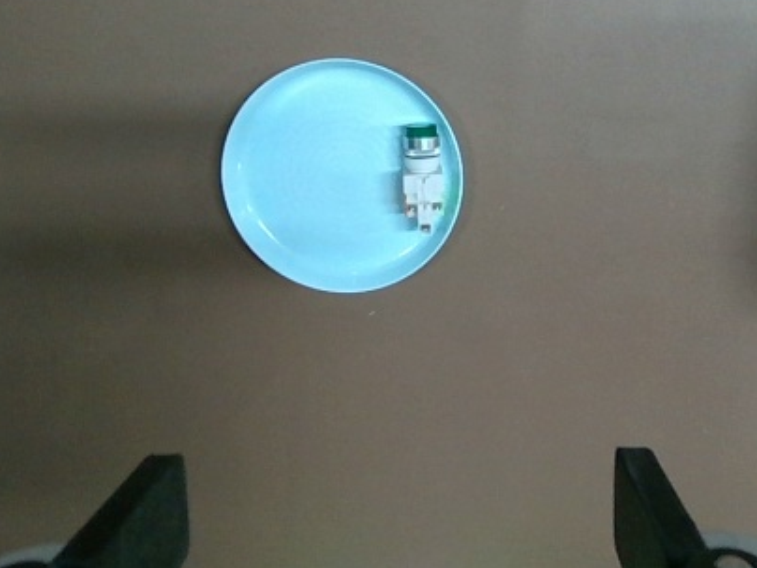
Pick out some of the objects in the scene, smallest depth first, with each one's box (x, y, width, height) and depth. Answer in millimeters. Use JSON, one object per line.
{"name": "white plastic connector", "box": [403, 124, 41, 110], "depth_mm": 543}
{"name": "light blue plate", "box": [221, 58, 242, 234], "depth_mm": 569}

